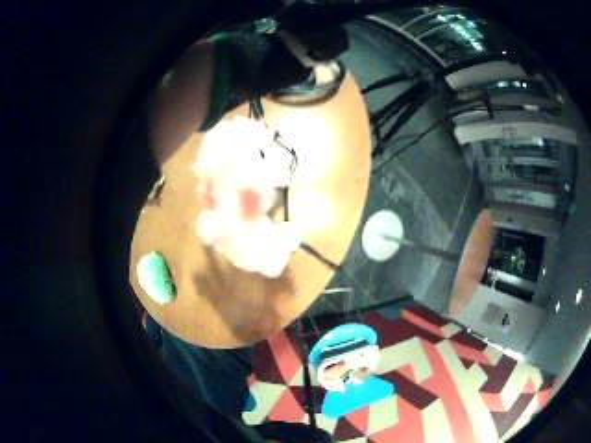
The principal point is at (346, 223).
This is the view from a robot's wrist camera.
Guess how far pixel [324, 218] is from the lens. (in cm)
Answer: Roughly 21.8 centimetres.
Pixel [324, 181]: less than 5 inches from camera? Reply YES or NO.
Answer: NO.
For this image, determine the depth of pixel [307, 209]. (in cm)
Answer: Roughly 20.8 centimetres.
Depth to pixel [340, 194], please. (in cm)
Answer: Roughly 22.4 centimetres.
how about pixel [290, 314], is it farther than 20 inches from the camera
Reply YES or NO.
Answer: NO.
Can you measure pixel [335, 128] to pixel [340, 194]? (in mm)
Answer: Roughly 107 millimetres.
